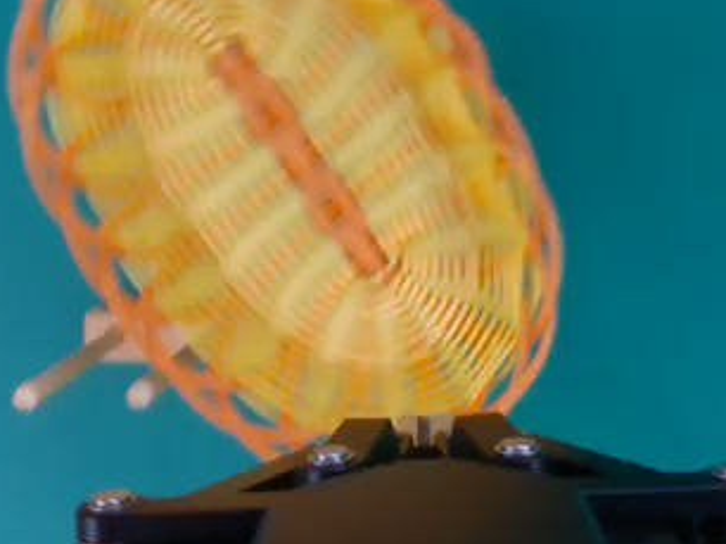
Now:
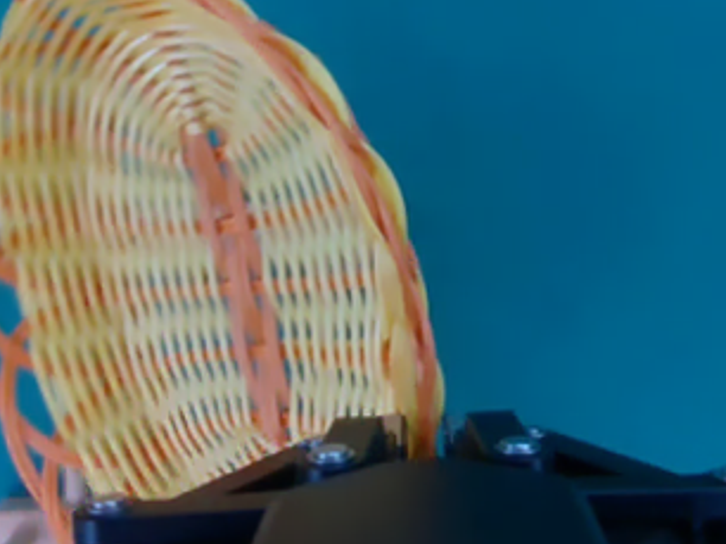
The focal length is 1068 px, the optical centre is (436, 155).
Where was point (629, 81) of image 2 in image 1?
[654, 33]
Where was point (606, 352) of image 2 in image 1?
[603, 266]
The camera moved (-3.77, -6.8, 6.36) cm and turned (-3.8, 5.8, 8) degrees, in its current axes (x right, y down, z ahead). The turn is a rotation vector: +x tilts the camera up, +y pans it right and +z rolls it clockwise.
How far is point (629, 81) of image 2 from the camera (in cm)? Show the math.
Match in image 1: (654, 33)
Lens distortion: small
Corrected for the turn = (654, 33) rotated by (3.8, -5.8, -8) degrees = (521, -59)
Shift in y = -59 - 81 = -140 px
Pixels from centre = -59 - 155 = -214 px
Depth = (focal length * move down - pixels from centre * move ahead) / shift = (1068 * (-6.8) - (-214) * 6.36) / (-140) = (-7262.4 - (-1361.04)) / (-140) = -5901.36 / (-140) = 42.2 cm
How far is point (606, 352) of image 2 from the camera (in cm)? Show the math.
Match in image 1: (603, 266)
Lens distortion: small
Corrected for the turn = (603, 266) rotated by (3.8, -5.8, -8) degrees = (502, 178)
Shift in y = 178 - 352 = -174 px
Pixels from centre = 178 - 155 = 23 px
Depth = (focal length * move down - pixels from centre * move ahead) / shift = (1068 * (-6.8) - 23 * 6.36) / (-174) = (-7262.4 - 146.28) / (-174) = -7408.68 / (-174) = 42.6 cm
